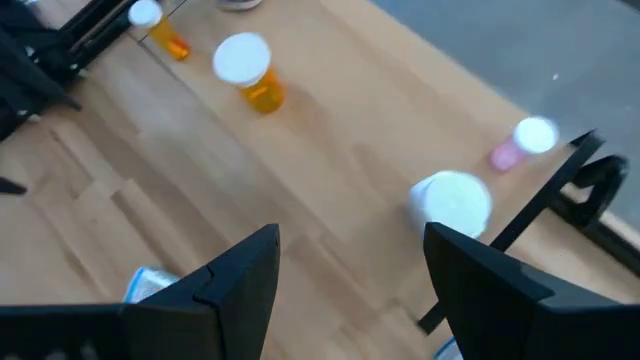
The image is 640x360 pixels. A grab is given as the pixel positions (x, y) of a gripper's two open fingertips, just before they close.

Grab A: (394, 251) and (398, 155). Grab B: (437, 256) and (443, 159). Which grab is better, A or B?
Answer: B

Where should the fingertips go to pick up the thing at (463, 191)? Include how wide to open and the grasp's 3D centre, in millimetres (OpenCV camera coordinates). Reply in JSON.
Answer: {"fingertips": [[431, 243], [450, 169]], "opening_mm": 55, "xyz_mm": [80, 17, 226]}

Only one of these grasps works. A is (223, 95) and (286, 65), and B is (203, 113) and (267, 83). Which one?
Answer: A

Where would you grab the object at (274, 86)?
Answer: [[221, 97], [285, 57]]

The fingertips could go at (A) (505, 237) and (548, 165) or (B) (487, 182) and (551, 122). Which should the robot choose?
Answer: B

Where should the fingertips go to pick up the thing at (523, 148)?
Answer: [[494, 127], [540, 173]]

